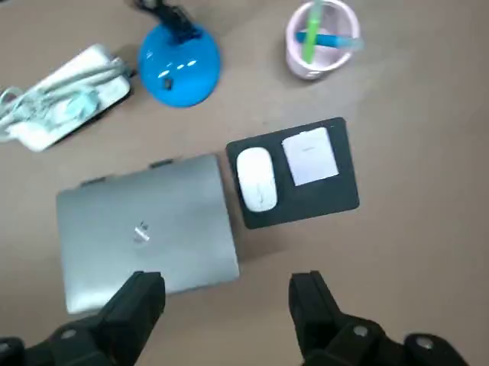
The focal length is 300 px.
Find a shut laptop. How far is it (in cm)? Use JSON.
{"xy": [149, 228], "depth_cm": 49.7}
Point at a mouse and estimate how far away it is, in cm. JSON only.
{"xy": [256, 178], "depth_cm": 50.1}
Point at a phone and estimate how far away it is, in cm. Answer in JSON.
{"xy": [310, 156], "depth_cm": 49.6}
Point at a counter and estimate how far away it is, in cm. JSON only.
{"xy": [428, 259], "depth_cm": 53.1}
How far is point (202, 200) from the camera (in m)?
0.492
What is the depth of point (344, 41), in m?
0.379
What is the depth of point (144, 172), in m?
0.511
